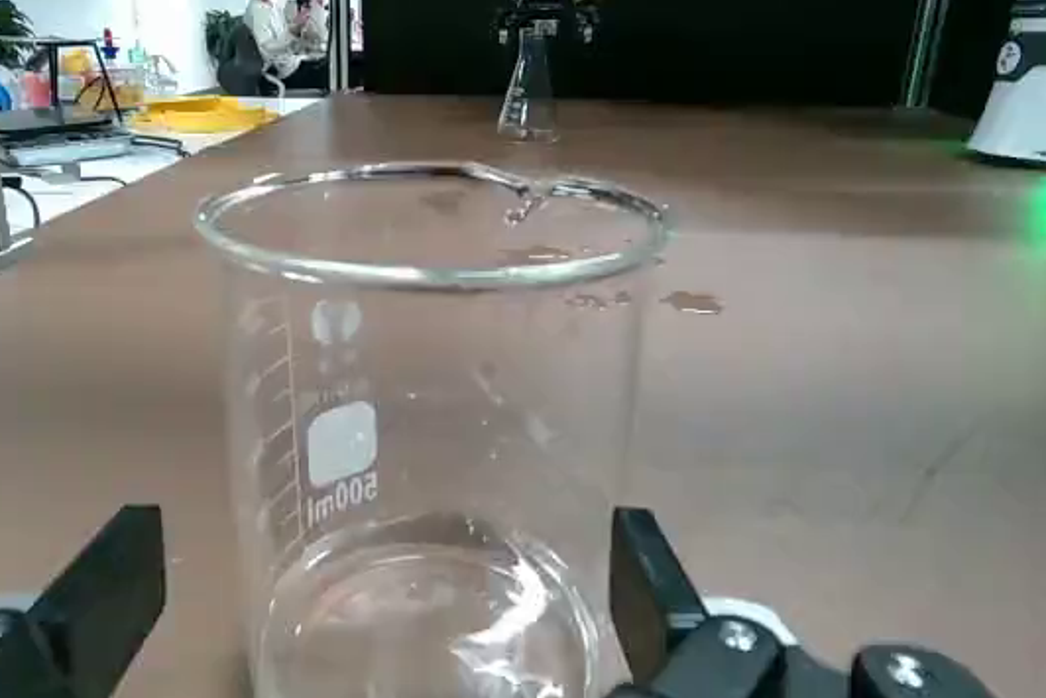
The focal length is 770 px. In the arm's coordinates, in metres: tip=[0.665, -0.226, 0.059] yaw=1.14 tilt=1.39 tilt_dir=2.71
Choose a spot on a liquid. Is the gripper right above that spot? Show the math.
Liquid: pixel (429, 622)
Going straight down, the gripper lands at: (394, 676)
Gap right in the picture ~ 0.007 m
Gap up in the picture ~ 0.011 m
Picture right, in the arm's axes = (cos(yaw), sin(yaw)) = (cos(1.14), sin(1.14)) = (0.418, 0.909)
Picture up, in the arm's axes = (-sin(yaw), cos(yaw)) = (-0.909, 0.418)
Move = gap right * picture right + gap up * picture up = 0.007 * (0.418, 0.909) + 0.011 * (-0.909, 0.418) = (-0.007, 0.011) m
Goal = tip + move = (0.665, -0.226) + (-0.007, 0.011) = (0.658, -0.215) m
Length of the move = sqrt((-0.007)**2 + 0.011**2) = 0.013 m
Lined up (within 0.02 m)? 0.013 < 0.02, so yes
